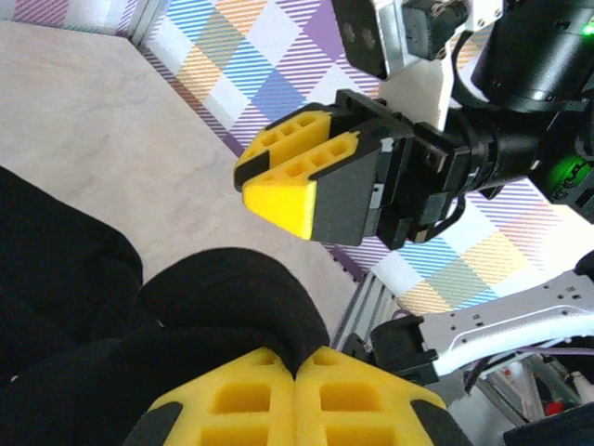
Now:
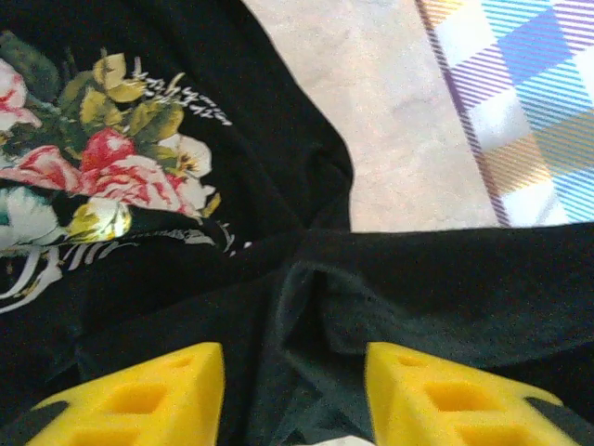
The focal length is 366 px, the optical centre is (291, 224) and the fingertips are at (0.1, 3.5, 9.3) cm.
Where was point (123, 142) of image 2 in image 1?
out of view
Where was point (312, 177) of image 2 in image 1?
[94, 275]
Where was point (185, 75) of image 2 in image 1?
out of view
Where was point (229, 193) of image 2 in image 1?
out of view
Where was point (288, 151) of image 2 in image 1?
[59, 261]
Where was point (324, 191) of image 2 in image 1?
[108, 288]
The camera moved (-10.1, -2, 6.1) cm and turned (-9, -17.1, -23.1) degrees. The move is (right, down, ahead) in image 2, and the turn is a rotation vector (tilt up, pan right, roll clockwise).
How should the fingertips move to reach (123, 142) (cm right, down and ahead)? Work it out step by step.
Match in image 1: out of view, so can't triangulate
Depth by eye ≈ 25.9 cm
Right of the camera = (x − centre x) × depth / focal length = (123 − 291) × 25.9 / 366 = -11.9 cm
Down from the camera = (y − centre y) × depth / focal length = (142 − 224) × 25.9 / 366 = -5.8 cm
Offset = (right, down, depth) − fingertips = (-11.9, -5.8, 25.9) − (0.1, 3.5, 9.3) = (-12.0, -9.3, 16.6) cm
Would the fingertips close on that exact spot? no
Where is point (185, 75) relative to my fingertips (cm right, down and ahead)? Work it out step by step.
Match in image 1: out of view, so can't triangulate
Depth by eye ≈ 28.0 cm
Right of the camera = (x − centre x) × depth / focal length = (185 − 291) × 28.0 / 366 = -8.1 cm
Down from the camera = (y − centre y) × depth / focal length = (75 − 224) × 28.0 / 366 = -11.4 cm
Offset = (right, down, depth) − fingertips = (-8.1, -11.4, 28.0) − (0.1, 3.5, 9.3) = (-8.2, -14.9, 18.7) cm
Would the fingertips close on that exact spot? no
